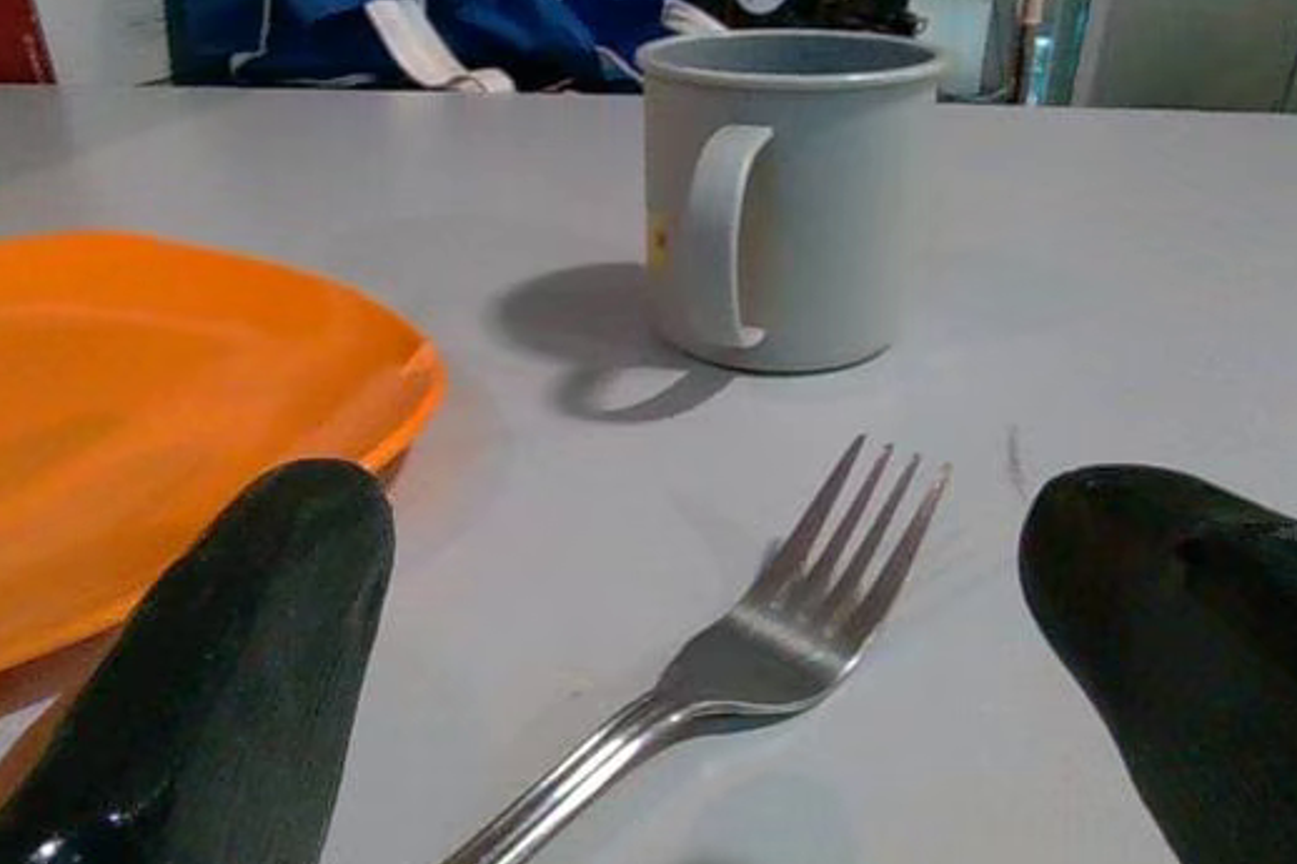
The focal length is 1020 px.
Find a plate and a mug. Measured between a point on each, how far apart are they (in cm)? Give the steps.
Plate: pixel (56, 399), depth ~ 25.9 cm
Mug: pixel (784, 159), depth ~ 23.6 cm
Difference across the image ~ 19.1 cm
Depth difference = 25.9 - 23.6 = 2.3 cm
Total distance = sqrt(difference across the image**2 + depth difference**2) = sqrt(19.1**2 + 2.3**2) = 19.2 cm
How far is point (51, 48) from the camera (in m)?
0.700
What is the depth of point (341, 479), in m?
0.090
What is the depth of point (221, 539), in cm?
7.8
